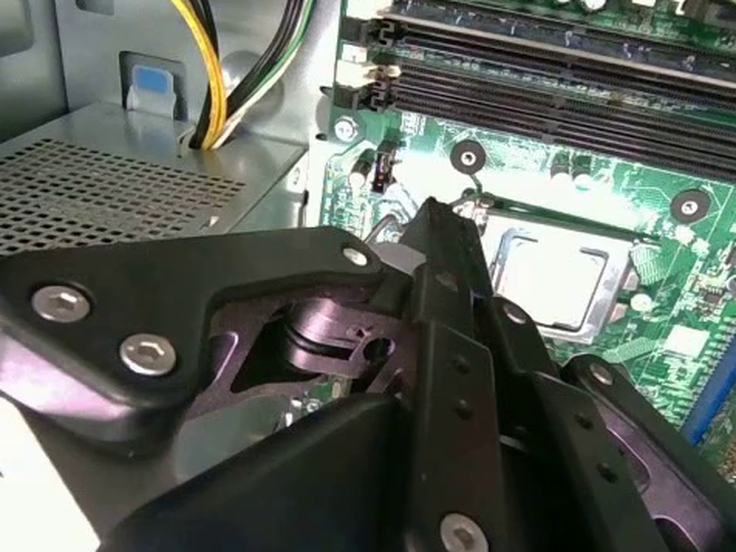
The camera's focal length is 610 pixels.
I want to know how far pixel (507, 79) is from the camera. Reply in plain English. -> From where the picture was taken, pixel (507, 79) is about 7.4 in away.
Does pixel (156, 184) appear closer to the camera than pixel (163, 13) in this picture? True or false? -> true
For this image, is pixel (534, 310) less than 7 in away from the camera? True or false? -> false
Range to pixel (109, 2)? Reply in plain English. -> Pixel (109, 2) sits 8.6 in from the camera.
